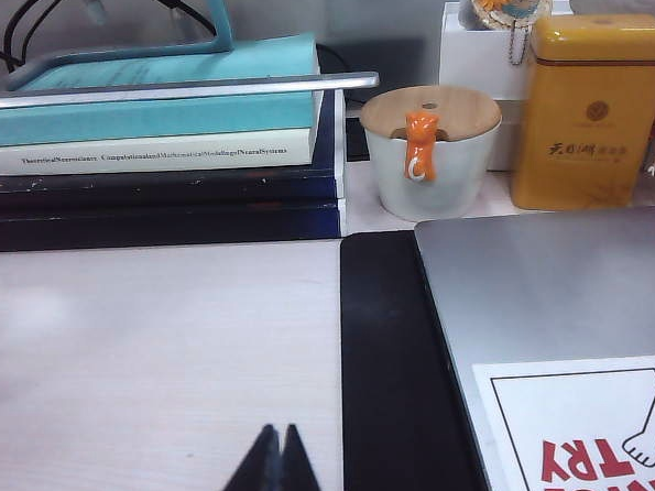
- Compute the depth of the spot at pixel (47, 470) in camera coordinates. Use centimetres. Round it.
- 24 centimetres
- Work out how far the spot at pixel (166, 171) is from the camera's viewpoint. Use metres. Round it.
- 0.39 metres
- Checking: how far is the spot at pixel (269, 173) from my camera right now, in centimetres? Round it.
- 38 centimetres
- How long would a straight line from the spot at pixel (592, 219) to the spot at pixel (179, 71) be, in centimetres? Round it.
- 35 centimetres
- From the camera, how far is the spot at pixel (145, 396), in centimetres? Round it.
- 27 centimetres
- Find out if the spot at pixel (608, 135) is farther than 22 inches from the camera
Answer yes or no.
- no
